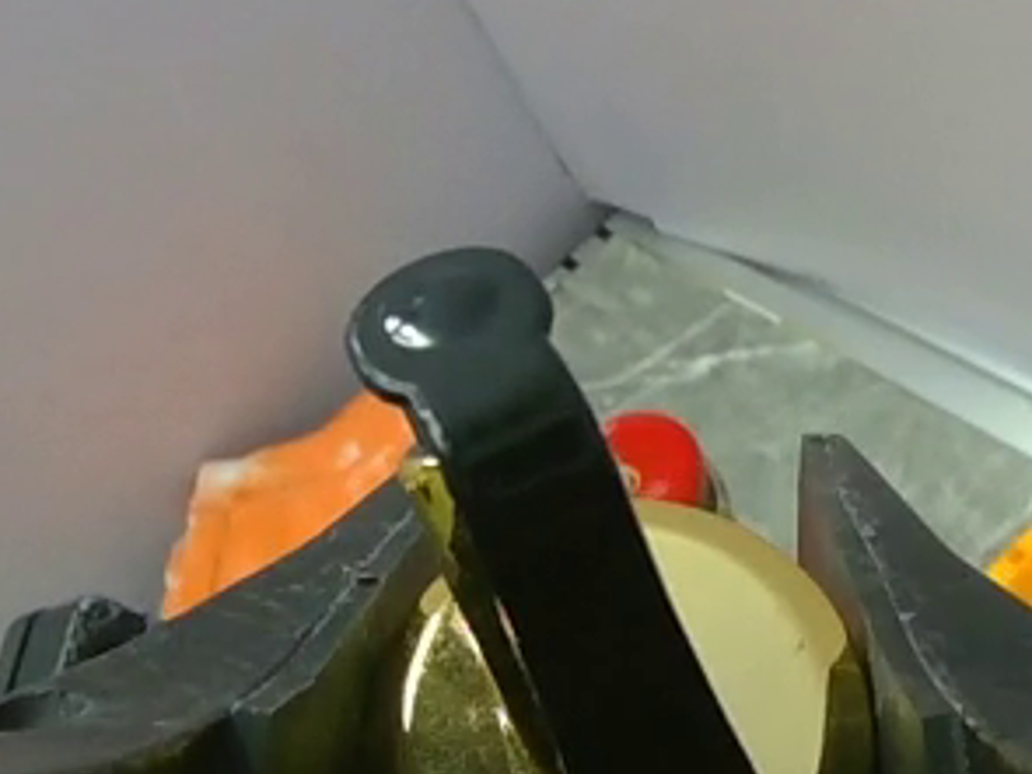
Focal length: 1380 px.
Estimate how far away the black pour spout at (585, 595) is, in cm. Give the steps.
Actual size ~ 1.2 cm
Opposite edges: (480, 644), (655, 564)
Size in the image = sqrt((655 - 480)**2 + (644 - 564)**2) = 192 px
Depth = focal length * actual size / size in the image = 1380 * 1.2 / 192 = 8.6 cm
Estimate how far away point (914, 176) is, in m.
0.575
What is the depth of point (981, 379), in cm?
65.6
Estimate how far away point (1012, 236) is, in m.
0.551
